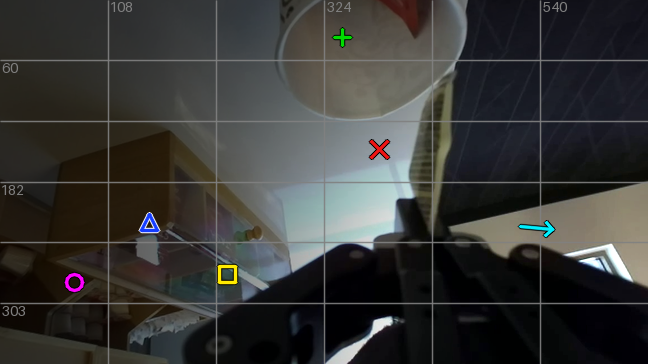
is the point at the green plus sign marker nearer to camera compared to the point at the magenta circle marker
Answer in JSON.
{"answer": true}
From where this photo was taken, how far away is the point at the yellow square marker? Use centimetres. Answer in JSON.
{"answer_cm": 47.1}
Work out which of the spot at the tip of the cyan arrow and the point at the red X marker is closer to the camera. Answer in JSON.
{"answer": "point at the red X marker"}
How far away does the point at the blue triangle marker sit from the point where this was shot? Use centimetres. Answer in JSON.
{"answer_cm": 33.4}
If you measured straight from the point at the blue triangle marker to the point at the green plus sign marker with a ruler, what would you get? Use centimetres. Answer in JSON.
{"answer_cm": 21.2}
